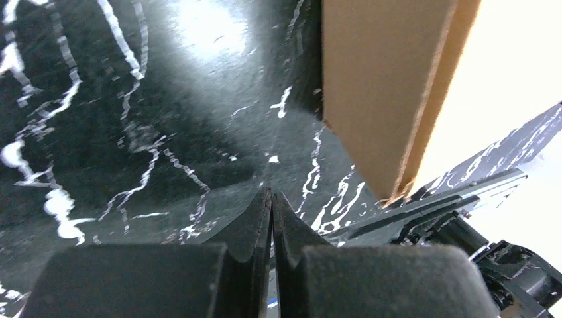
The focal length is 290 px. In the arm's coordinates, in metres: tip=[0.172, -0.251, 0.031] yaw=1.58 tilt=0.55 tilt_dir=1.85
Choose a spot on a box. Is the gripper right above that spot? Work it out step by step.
Box: at (443, 66)
Going straight down, the gripper lands at: (256, 176)
Gap right in the image ~ 0.024 m
Gap up in the image ~ 0.083 m
Image right, in the arm's axes = (cos(yaw), sin(yaw)) = (cos(1.58), sin(1.58)) = (-0.009, 1.000)
Image up, in the arm's axes = (-sin(yaw), cos(yaw)) = (-1.000, -0.009)
Move = gap right * image right + gap up * image up = 0.024 * (-0.009, 1.000) + 0.083 * (-1.000, -0.009) = (-0.083, 0.023) m
Target = tip + move = (0.172, -0.251) + (-0.083, 0.023) = (0.089, -0.228) m
Distance to move = sqrt((-0.083)**2 + 0.023**2) = 0.086 m
Lined up (within 0.02 m)? 0.086 >= 0.02, so no
